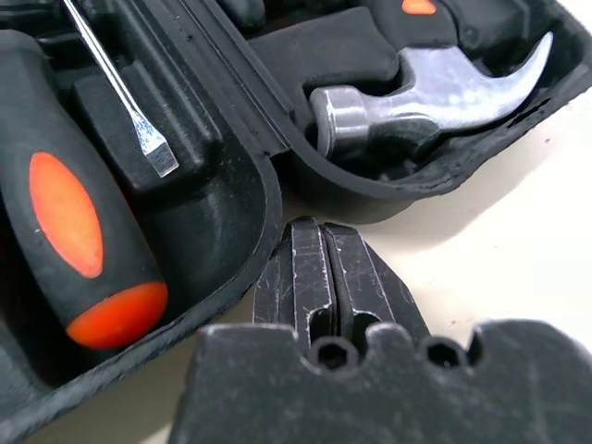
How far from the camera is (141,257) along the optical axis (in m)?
0.089

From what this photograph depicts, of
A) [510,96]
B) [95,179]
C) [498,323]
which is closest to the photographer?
[498,323]

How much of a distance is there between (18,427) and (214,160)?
3.12 inches

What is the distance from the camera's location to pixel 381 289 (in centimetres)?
6.7

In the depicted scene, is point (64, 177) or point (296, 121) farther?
point (296, 121)

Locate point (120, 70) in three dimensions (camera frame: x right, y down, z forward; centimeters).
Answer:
(-5.6, -4.9, 11.7)

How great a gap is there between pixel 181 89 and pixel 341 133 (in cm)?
5.2

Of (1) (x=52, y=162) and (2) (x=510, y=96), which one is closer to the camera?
(1) (x=52, y=162)

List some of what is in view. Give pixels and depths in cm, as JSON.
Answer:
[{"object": "hammer", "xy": [436, 87], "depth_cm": 12.6}]

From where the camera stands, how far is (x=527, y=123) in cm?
12.5

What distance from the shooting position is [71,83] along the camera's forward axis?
0.119 metres

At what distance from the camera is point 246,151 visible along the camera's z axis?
102 mm

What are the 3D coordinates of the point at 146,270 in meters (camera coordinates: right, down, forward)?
(-0.036, 0.012, 0.089)

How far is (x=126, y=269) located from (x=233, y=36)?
80 mm

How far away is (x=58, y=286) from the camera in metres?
0.081

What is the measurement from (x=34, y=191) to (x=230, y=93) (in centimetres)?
5.8

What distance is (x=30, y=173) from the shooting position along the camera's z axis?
0.284 feet

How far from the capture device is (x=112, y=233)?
8.8cm
